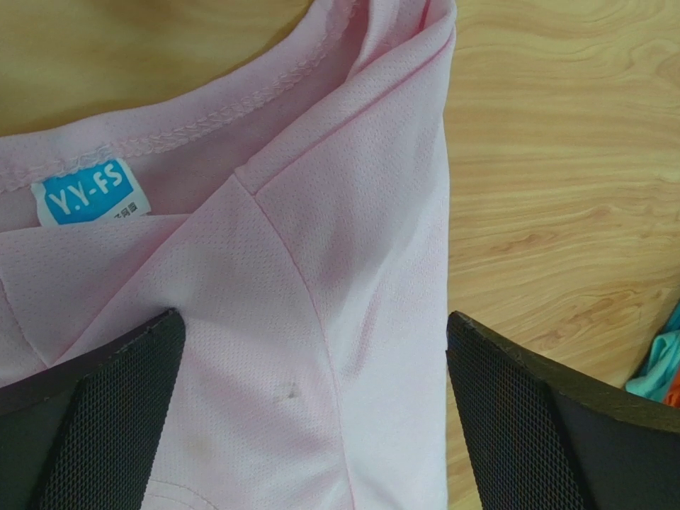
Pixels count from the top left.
The point at (338, 88) is at a depth of 14cm.
Given the point at (410, 27) and the point at (54, 47), the farther one from the lens is the point at (410, 27).
The 3D distance between the point at (638, 333) and the point at (338, 88) comes to 40cm.
Measured from the camera, the closer of the point at (81, 40) and the point at (384, 28) is the point at (81, 40).
The nearer to the camera, of the point at (638, 333) and the point at (527, 248), is the point at (527, 248).
